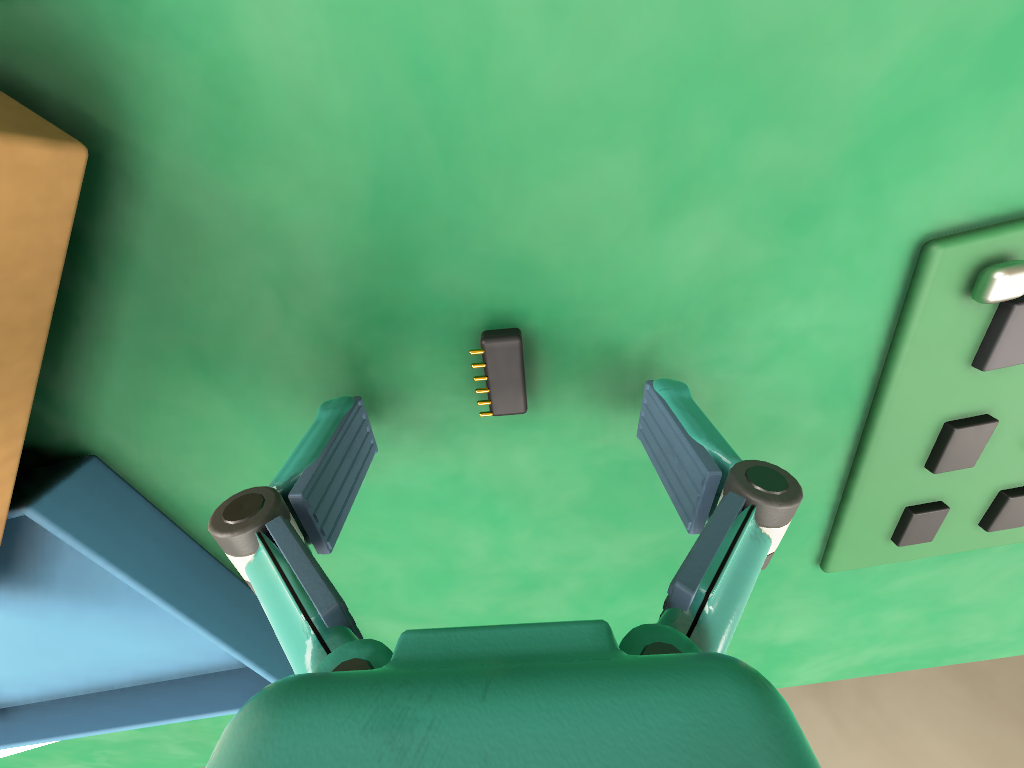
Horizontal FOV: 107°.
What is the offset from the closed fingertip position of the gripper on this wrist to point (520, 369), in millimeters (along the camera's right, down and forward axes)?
(5, -16, -7)

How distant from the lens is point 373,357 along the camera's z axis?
13.4 centimetres

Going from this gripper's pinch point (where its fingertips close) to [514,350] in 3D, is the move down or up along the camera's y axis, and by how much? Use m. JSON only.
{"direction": "up", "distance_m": 0.022}

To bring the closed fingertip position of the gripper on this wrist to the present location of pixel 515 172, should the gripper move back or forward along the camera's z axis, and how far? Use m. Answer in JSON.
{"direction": "back", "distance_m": 0.031}

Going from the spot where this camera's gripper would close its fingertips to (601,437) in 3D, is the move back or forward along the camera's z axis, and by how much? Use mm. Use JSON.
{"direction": "forward", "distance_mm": 21}

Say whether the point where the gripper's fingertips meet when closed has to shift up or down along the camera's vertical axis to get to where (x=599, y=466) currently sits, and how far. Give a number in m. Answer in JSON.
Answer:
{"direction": "down", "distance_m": 0.025}

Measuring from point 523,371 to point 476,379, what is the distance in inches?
0.64

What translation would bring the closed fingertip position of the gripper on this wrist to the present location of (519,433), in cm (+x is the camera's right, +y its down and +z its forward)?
(0.5, 0.9, 1.9)

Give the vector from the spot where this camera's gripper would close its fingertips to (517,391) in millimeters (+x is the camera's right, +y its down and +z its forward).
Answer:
(4, -8, -3)

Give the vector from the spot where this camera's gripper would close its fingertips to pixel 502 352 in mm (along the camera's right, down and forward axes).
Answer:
(-1, -21, -11)

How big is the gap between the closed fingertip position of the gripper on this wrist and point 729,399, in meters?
0.089

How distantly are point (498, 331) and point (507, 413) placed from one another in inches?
1.21

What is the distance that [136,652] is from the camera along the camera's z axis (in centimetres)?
23.3

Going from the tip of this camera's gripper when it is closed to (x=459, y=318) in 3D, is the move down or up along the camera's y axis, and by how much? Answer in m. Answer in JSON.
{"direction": "up", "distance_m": 0.033}

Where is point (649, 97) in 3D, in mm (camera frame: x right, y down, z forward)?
(35, -73, 97)

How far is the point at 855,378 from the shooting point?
0.477 feet

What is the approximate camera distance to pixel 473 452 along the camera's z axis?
0.524 ft

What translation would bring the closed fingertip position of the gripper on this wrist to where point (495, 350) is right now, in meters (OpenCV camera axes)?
(-0.003, -0.022, -0.012)

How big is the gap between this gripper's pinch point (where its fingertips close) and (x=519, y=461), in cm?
3.6

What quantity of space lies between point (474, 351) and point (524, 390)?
0.024 m
